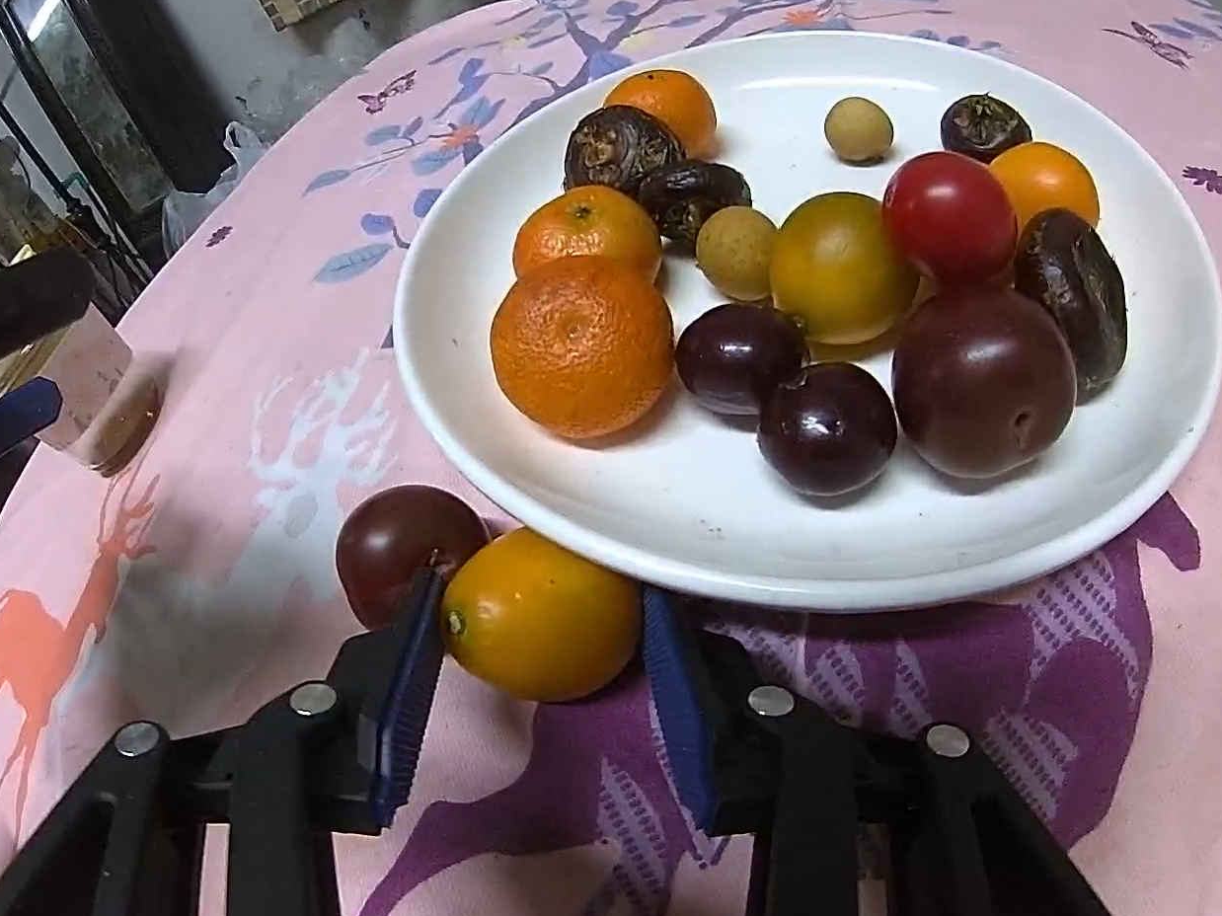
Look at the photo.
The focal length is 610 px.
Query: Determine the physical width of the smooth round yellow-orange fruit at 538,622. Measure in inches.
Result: I'd put it at 1.5in.
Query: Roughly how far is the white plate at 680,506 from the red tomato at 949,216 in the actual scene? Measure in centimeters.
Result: Close to 8.5cm.
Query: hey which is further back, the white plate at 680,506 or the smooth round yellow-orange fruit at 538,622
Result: The white plate.
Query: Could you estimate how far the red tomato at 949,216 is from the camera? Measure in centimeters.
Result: Maybe 9.6cm.
